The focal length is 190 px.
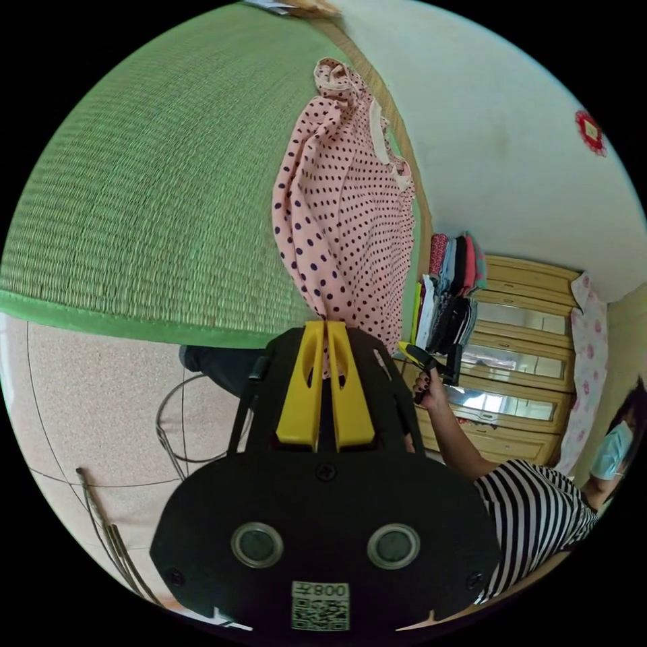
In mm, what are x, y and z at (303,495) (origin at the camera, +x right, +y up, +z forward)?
(-7, -47, 41)

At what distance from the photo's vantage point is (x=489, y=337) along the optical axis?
73.28 inches

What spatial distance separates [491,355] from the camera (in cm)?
181.8

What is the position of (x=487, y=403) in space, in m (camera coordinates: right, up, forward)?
(2.035, -0.938, 1.759)

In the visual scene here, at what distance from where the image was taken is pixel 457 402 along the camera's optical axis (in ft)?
6.443

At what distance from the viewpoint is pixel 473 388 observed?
190.0 centimetres

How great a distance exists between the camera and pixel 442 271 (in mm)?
1579

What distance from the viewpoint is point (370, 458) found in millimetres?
50

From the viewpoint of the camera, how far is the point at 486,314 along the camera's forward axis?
1865 millimetres

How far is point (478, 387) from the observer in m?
1.866

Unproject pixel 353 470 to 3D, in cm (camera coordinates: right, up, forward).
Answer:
(0.8, -4.2, 4.7)

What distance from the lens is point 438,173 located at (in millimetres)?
907
